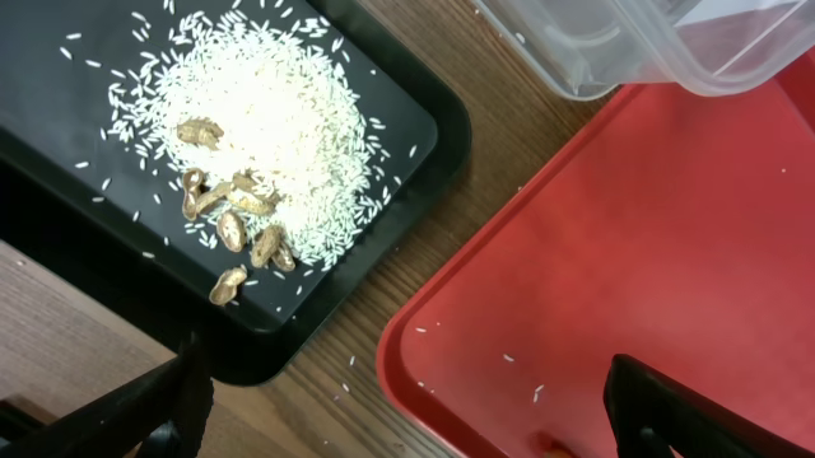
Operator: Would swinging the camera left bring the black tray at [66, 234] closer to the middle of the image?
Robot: Yes.
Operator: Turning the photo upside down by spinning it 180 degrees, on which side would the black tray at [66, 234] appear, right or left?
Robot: Right.
